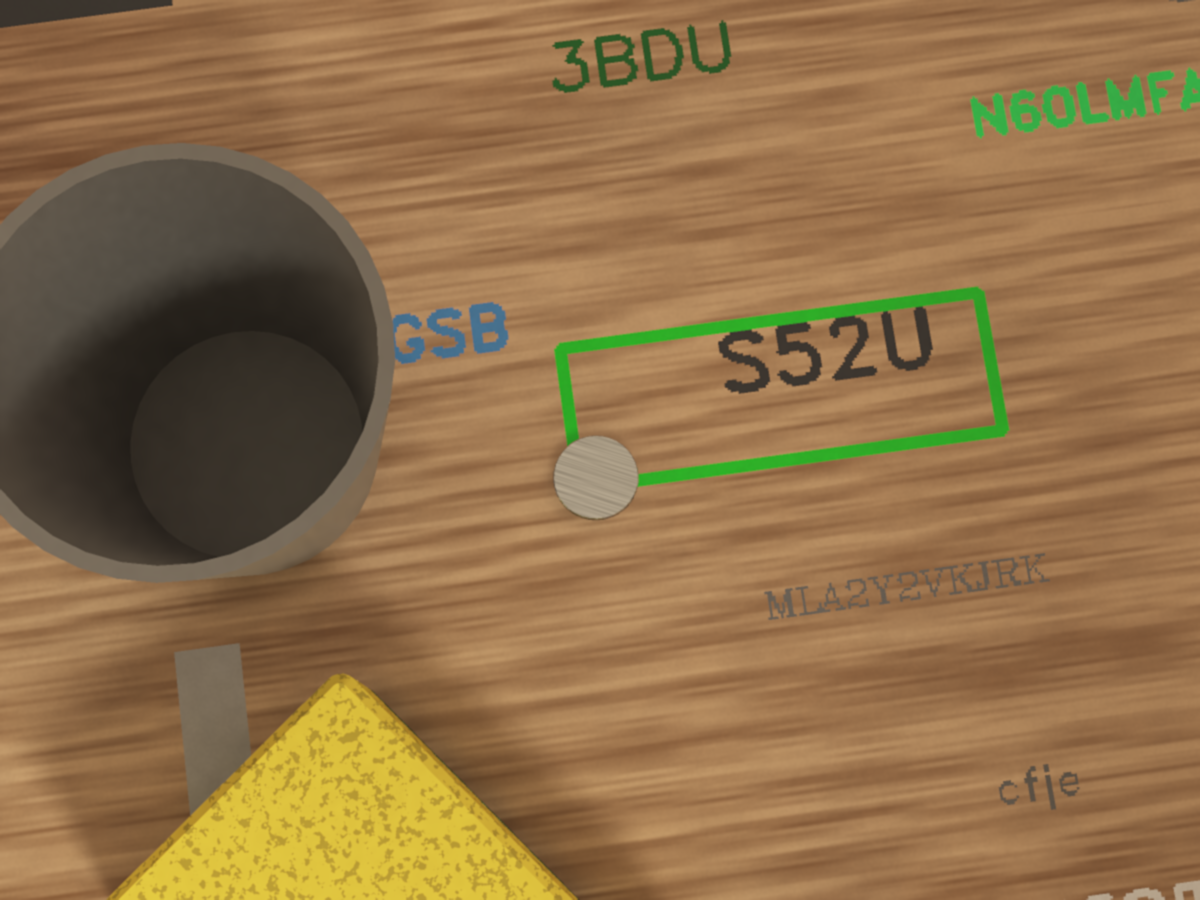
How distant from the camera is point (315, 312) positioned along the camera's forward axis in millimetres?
423

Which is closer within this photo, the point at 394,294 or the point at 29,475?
the point at 29,475

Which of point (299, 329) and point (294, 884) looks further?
point (299, 329)

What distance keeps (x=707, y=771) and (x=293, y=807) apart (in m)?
0.09

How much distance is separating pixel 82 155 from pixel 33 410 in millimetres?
89

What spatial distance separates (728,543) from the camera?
1.451 ft

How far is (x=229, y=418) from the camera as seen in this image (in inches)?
17.48

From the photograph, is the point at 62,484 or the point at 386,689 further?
the point at 386,689

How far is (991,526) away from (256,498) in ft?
0.52

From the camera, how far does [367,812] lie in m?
0.39

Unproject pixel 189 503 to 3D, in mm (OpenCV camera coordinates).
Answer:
(-89, 12, 440)

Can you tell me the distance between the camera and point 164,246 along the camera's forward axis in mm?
404

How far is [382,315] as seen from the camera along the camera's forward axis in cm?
36.6

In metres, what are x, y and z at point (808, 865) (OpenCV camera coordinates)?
(0.044, 0.088, 0.429)

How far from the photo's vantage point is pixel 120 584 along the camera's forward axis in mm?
441

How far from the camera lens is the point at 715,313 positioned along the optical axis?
1.484ft

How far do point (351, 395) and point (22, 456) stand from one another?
0.08m
